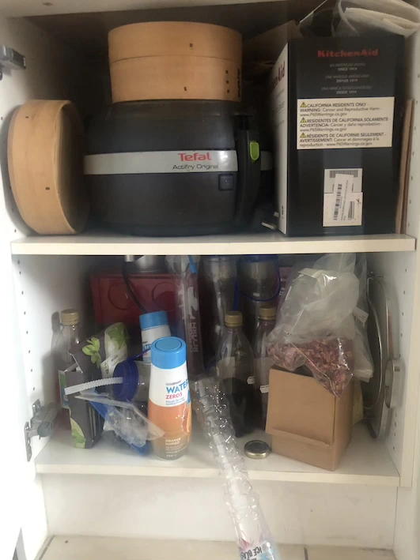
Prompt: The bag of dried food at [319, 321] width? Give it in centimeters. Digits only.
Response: 11.9

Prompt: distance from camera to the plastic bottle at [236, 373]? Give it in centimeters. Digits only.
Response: 123.6

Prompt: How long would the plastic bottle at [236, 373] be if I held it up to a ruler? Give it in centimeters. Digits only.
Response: 21.0

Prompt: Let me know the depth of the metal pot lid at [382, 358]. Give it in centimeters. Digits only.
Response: 115.1

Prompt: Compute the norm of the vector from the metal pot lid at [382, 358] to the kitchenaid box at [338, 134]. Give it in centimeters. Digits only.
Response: 36.0

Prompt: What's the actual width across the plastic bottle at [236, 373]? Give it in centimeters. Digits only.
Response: 5.9

